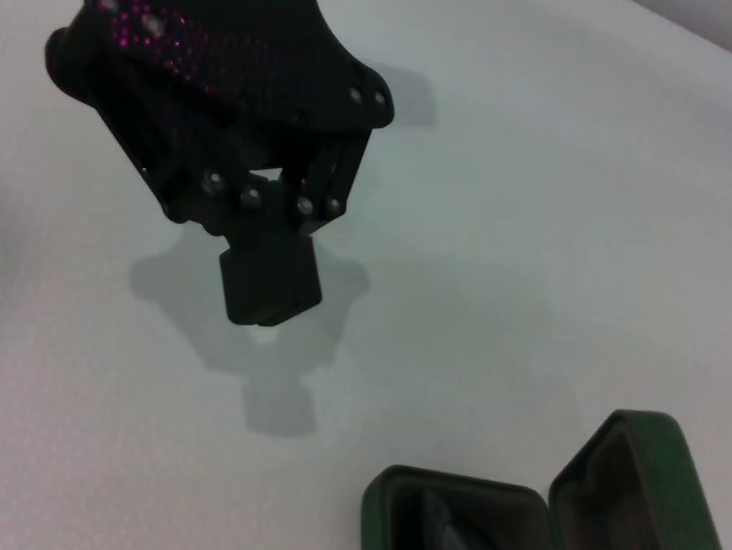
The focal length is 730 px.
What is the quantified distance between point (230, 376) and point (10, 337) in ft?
0.238

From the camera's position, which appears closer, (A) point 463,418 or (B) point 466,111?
(A) point 463,418

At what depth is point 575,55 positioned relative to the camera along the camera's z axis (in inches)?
21.36

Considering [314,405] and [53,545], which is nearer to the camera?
[53,545]

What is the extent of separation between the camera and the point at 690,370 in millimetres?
384

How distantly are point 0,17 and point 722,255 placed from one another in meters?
0.422

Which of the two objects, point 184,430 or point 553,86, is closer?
point 184,430

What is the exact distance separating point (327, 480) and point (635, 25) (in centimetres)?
52.2

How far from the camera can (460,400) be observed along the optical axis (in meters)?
0.306

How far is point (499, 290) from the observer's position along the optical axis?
1.169 feet

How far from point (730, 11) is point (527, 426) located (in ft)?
1.610

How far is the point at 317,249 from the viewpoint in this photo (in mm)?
319

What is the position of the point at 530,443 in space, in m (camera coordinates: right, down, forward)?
(0.070, 0.071, 0.309)

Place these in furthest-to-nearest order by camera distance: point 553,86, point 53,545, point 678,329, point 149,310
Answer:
point 553,86 > point 678,329 > point 149,310 > point 53,545

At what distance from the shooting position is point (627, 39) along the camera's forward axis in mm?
599

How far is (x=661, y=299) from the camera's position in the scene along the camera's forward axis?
41.0 cm

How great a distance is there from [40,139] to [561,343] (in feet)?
0.807

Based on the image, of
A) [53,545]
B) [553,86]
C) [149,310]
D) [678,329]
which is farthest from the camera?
[553,86]

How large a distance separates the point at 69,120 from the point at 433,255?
0.555 feet

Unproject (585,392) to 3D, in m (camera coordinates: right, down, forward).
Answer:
(0.102, 0.055, 0.341)

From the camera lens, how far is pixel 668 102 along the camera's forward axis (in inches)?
22.20

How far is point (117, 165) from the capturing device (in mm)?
300

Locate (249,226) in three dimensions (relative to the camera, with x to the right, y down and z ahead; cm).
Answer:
(-2.9, -1.2, 18.3)
